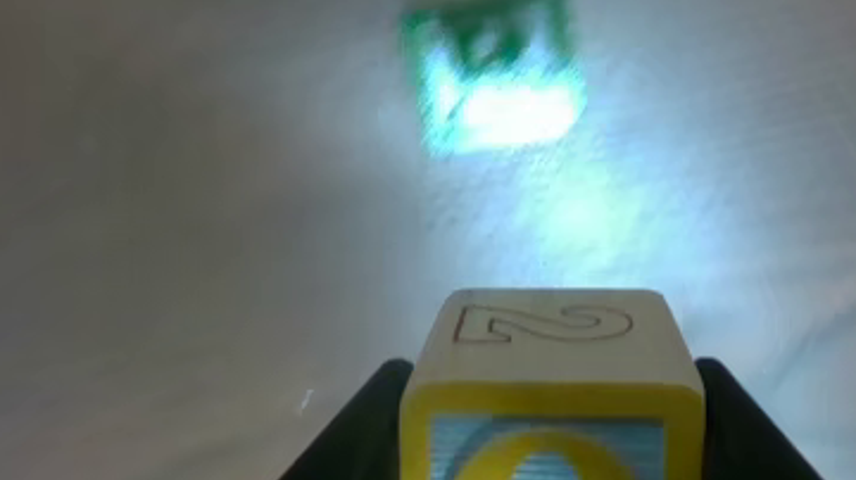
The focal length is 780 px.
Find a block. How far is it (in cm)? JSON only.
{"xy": [555, 395], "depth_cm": 7.1}
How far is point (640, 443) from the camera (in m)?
0.07
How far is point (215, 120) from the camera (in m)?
0.17
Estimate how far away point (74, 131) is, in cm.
17.2
